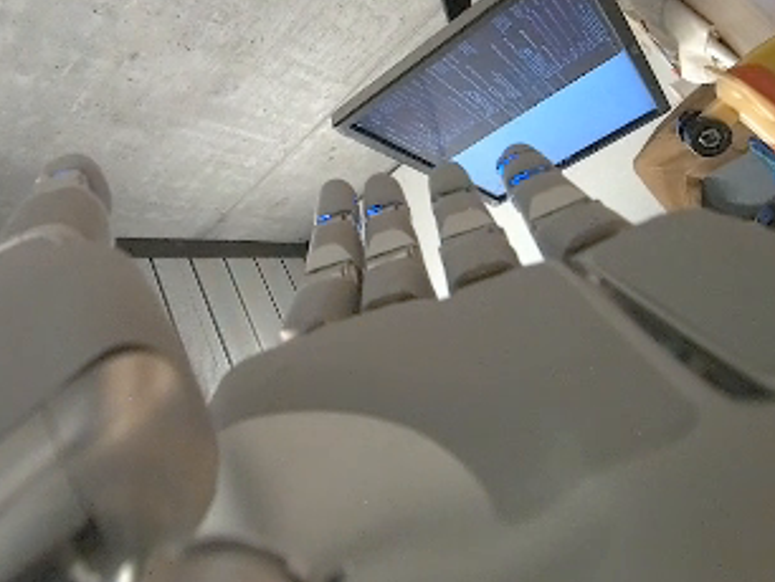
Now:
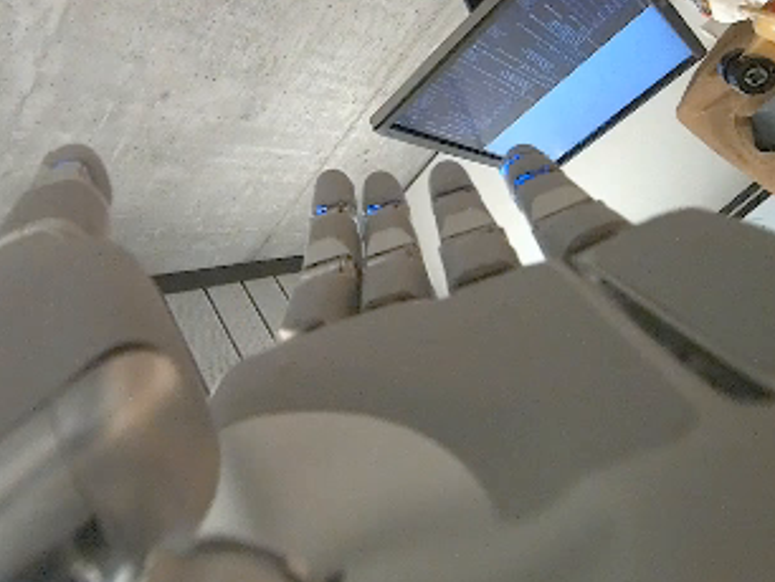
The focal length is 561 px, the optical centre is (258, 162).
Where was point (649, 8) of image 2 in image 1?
[621, 54]
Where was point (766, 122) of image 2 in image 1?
[715, 187]
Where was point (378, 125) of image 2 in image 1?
[338, 122]
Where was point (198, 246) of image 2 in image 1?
[150, 215]
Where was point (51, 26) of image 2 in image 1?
out of view
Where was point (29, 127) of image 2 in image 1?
out of view
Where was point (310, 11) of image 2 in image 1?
out of view
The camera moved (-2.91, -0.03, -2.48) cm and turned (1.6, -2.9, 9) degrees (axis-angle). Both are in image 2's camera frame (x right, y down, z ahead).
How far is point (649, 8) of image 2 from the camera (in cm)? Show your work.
Same point in image 1: (621, 54)
Lens distortion: small, but non-square pixels can throw off triangulation
Depth by eye ~ 86.3 cm
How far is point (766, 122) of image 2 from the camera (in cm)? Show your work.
Same point in image 1: (715, 187)
Lens distortion: small
Without the rotation = (715, 187) rotated by (-1.6, 2.9, -9) degrees = (764, 127)
Shift in y = 127 - 122 = 5 px, too small to triangulate
Depth by eye ~ 151.6 cm
